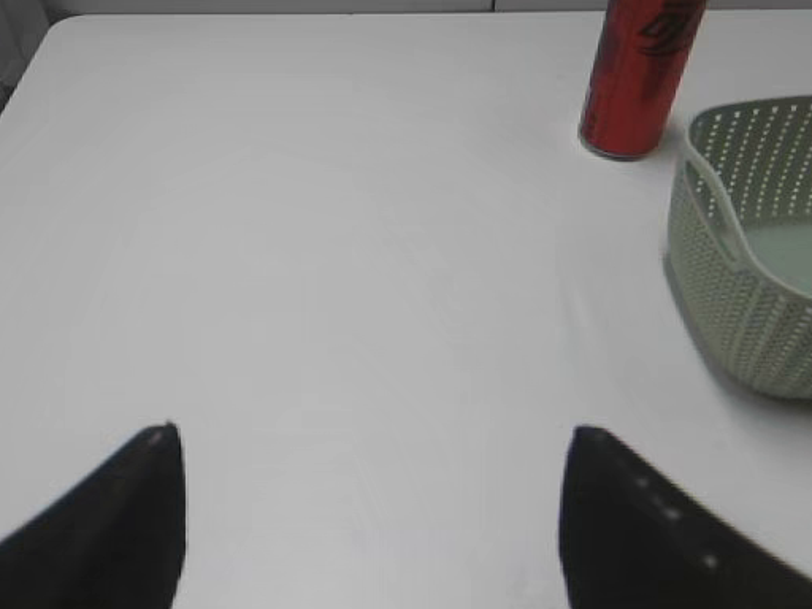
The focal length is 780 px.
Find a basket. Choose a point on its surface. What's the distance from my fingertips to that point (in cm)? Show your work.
Where the fingertips would meet: pixel (372, 489), depth ≈ 12.0 cm
Basket: pixel (763, 222), depth ≈ 48.4 cm
Forward = object depth − fingertip depth = 48.4 − 12.0 = 36.4 cm
Right of the fingertips ≈ 24.8 cm
Down from the fingertips ≈ -6.7 cm
Total distance = √(forward² + right² + down²) = √(36.4² + 24.8² + (-6.7)²) = 44.6 cm
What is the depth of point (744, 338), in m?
0.377
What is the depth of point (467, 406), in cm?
40.9
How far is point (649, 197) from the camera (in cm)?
51.7
